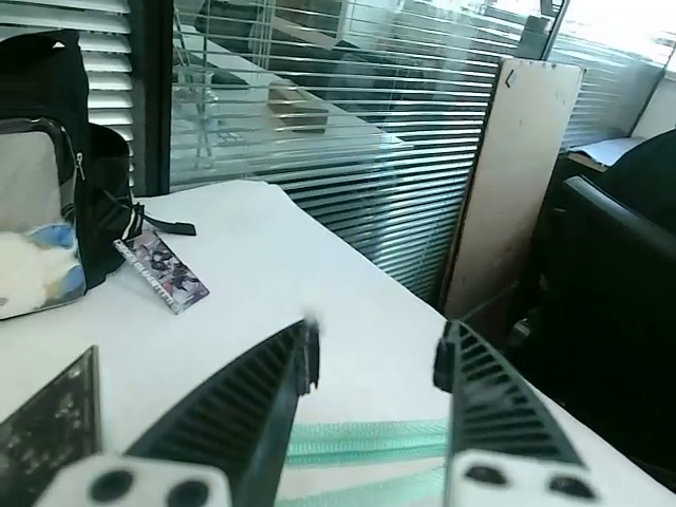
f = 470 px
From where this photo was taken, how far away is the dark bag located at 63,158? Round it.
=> 40 centimetres
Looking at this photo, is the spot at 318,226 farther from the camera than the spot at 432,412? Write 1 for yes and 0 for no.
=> 1
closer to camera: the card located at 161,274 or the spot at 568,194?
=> the card located at 161,274
